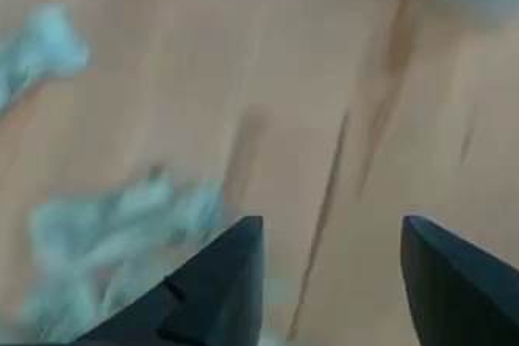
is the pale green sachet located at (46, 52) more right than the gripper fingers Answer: No.
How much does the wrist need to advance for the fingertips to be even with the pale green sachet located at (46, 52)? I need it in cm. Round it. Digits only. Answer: 12
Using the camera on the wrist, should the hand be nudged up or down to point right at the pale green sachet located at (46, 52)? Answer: up
